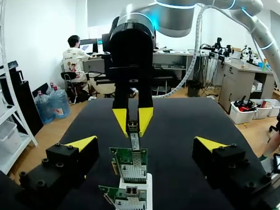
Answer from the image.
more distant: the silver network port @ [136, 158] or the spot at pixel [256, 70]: the spot at pixel [256, 70]
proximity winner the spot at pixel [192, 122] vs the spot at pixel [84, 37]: the spot at pixel [192, 122]
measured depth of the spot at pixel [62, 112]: 1.8 m
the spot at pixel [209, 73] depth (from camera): 2.5 m
